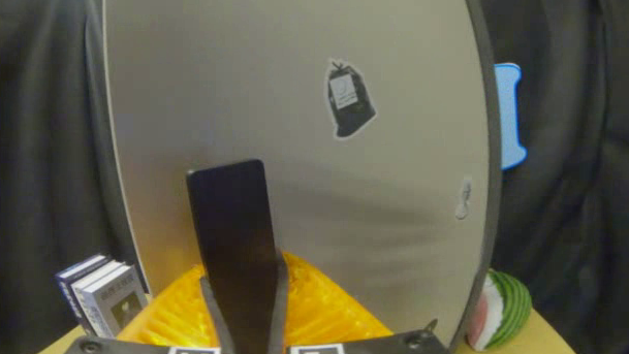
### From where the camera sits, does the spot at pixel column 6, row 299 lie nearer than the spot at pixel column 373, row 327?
No.

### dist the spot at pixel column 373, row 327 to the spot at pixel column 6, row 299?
Approx. 96.7 centimetres.

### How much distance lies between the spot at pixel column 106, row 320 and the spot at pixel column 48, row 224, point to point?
Approx. 37.5 centimetres.

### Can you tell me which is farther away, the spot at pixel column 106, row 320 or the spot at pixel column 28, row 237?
The spot at pixel column 28, row 237.

